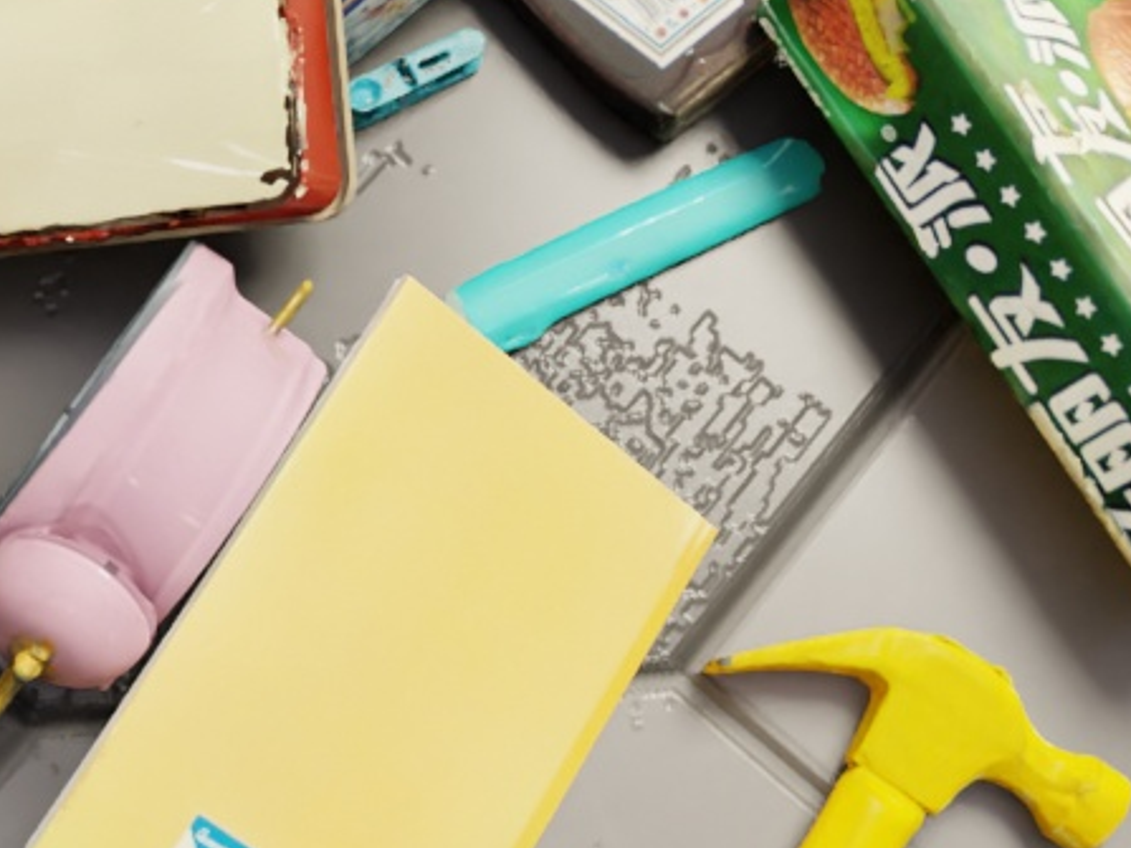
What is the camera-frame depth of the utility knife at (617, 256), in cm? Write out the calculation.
Edges: (471, 324), (817, 151)
Real size across the line of sight ≈ 13.0 cm
Size in the image = √((817 - 471)² + (324 - 151)²) = 387 px
Focal length ≈ 2320 px
Distance from the camera = focal length · real size / size in the image = 2320 · 13.0 / 387 = 77.9 cm
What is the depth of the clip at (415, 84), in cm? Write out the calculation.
Edges: (349, 106), (485, 43)
Real size across the line of sight ≈ 5.1 cm
Size in the image = √((485 - 349)² + (106 - 43)²) = 150 px
Distance from the camera = focal length · real size / size in the image = 2320 · 5.1 / 150 = 78.9 cm
